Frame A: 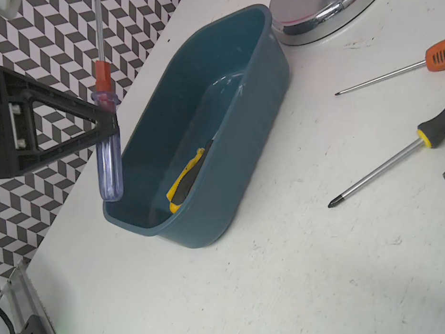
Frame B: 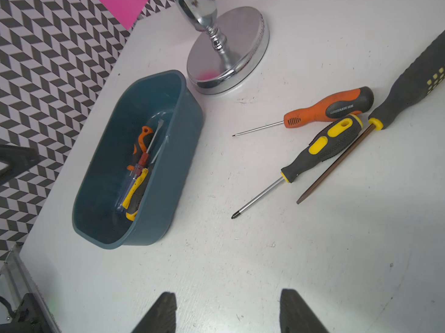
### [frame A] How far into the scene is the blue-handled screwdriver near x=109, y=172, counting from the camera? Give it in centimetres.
approximately 26.6 cm

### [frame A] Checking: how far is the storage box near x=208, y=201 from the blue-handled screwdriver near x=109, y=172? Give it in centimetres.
approximately 8.6 cm

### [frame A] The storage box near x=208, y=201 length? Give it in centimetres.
approximately 22.9 cm

